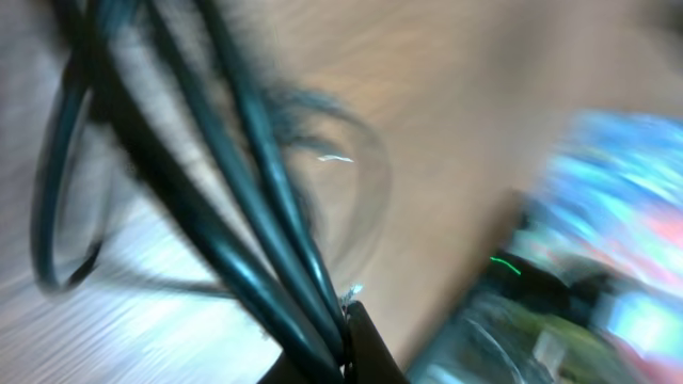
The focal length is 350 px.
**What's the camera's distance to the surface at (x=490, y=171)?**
About 41.2 centimetres

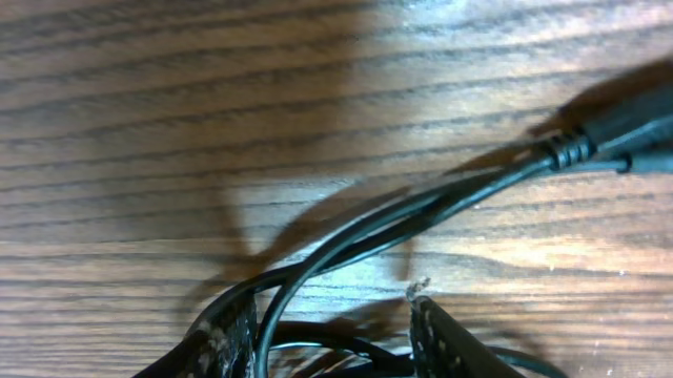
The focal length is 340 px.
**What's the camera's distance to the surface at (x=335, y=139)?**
About 8.0 centimetres

